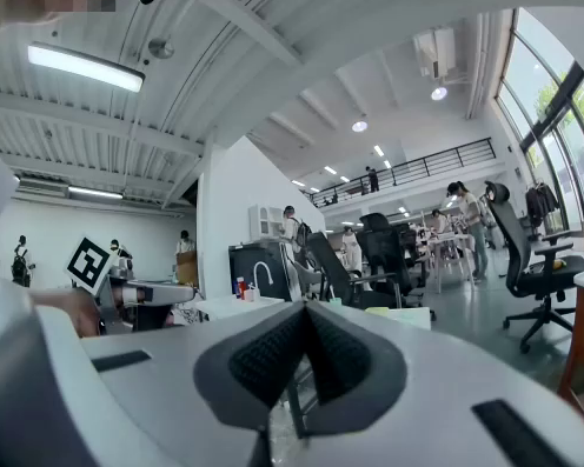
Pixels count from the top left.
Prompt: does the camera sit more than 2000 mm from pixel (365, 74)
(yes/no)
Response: Yes

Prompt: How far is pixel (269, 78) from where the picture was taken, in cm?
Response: Roughly 131.2 cm.

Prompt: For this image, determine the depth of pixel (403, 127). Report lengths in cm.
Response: That's 526.5 cm.

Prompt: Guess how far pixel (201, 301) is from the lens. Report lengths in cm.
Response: Roughly 161.2 cm from the viewpoint.

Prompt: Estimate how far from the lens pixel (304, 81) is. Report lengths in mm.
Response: 1252 mm or so.

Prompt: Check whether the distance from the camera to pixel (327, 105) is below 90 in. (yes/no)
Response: No

